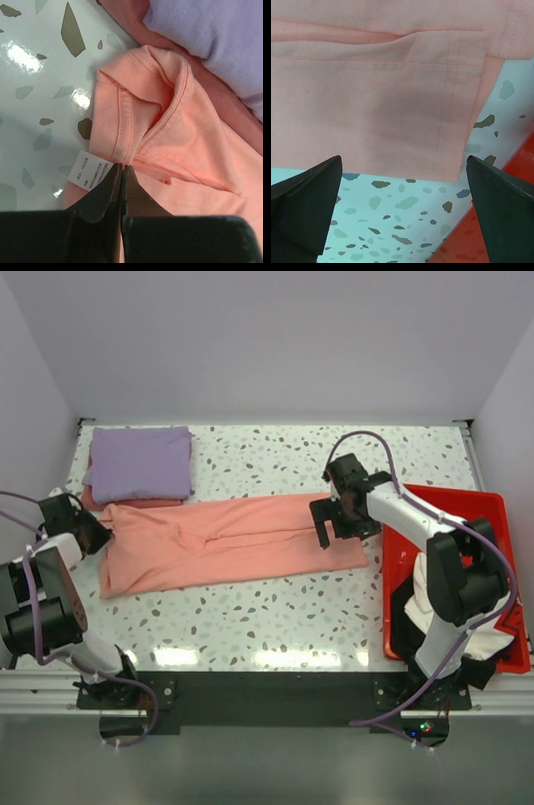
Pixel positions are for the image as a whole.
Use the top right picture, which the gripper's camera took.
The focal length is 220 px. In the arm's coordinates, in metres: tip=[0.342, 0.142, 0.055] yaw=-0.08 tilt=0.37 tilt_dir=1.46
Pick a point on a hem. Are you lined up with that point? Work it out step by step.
Hem: pixel (390, 173)
Going straight down, the gripper lands at: (403, 131)
Gap right in the picture ~ -0.013 m
Gap up in the picture ~ -0.049 m
Picture right, in the arm's axes = (cos(yaw), sin(yaw)) = (cos(-0.08), sin(-0.08)) = (0.997, -0.080)
Picture up, in the arm's axes = (-sin(yaw), cos(yaw)) = (0.080, 0.997)
Move = gap right * picture right + gap up * picture up = -0.013 * (0.997, -0.080) + (-0.049) * (0.080, 0.997) = (-0.017, -0.048) m
Target = tip + move = (0.342, 0.142) + (-0.017, -0.048) = (0.325, 0.094) m
Distance to move = sqrt((-0.017)**2 + (-0.048)**2) = 0.051 m
Lined up (within 0.02 m)? 0.051 >= 0.02, so no
